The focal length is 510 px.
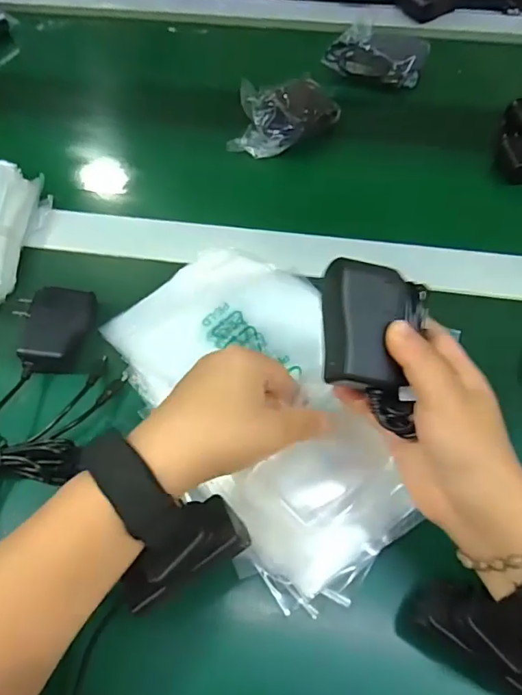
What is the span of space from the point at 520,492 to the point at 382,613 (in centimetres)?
12.3

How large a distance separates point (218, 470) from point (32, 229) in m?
0.35

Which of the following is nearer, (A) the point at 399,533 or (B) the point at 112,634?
(B) the point at 112,634

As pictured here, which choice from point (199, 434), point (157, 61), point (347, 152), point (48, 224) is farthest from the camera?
point (157, 61)

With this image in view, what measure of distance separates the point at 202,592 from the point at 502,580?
0.552ft

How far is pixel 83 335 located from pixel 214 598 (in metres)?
0.23

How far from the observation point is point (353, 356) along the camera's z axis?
279 mm

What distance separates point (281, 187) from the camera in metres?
0.64

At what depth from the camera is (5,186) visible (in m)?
0.47

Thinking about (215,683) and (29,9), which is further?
(29,9)

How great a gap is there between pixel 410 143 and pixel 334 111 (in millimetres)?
111

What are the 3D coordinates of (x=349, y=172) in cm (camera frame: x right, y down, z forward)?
(11.0, -21.9, 63.3)

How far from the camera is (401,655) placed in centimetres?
30.4

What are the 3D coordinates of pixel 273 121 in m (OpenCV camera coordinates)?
(0.014, -0.247, 0.554)

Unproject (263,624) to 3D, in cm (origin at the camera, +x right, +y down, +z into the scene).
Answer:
(0.1, 16.8, 30.8)

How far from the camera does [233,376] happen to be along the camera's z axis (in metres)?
0.28

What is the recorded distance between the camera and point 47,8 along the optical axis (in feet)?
2.40

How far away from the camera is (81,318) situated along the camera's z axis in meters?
0.41

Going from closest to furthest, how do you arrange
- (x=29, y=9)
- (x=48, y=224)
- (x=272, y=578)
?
1. (x=272, y=578)
2. (x=48, y=224)
3. (x=29, y=9)

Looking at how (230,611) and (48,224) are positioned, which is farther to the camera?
(48,224)

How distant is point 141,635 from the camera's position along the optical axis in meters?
0.29

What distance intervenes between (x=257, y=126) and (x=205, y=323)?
0.922ft

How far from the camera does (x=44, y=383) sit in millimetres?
412
